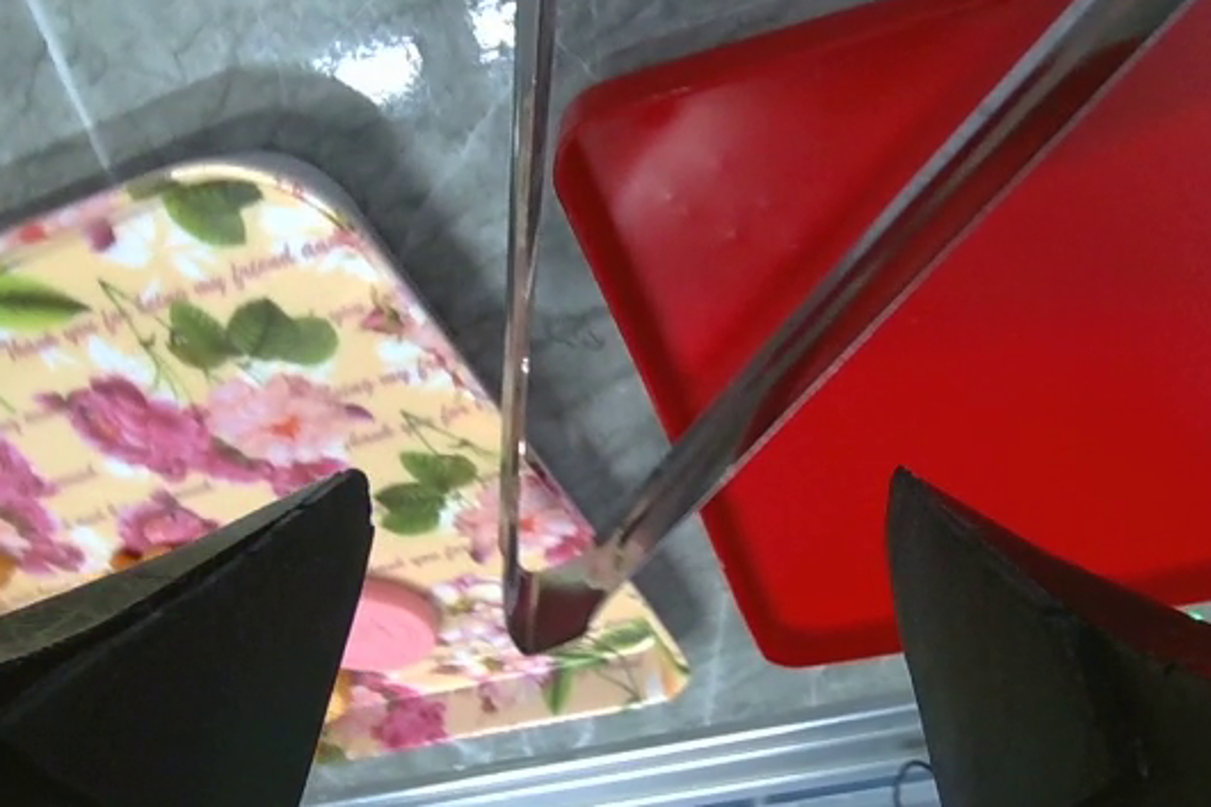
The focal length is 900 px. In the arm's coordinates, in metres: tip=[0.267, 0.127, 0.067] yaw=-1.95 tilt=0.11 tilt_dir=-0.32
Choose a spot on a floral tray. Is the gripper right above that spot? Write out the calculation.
Floral tray: pixel (147, 362)
Spot straight below the gripper: (632, 302)
Gap right in the picture ≈ -0.109 m
Gap up in the picture ≈ -0.015 m
Picture right, in the arm's axes = (cos(yaw), sin(yaw)) = (cos(-1.95), sin(-1.95)) = (-0.370, -0.929)
Picture up, in the arm's axes = (-sin(yaw), cos(yaw)) = (0.929, -0.370)
Move = gap right · picture right + gap up · picture up = -0.109 · (-0.370, -0.929) + (-0.015) · (0.929, -0.370) = (0.026, 0.107) m
Goal = tip + move = (0.267, 0.127) + (0.026, 0.107) = (0.293, 0.234) m
Length of the move = √(0.026² + 0.107²) = 0.110 m
Lined up (within 0.02 m)? 0.110 ≥ 0.02, so no
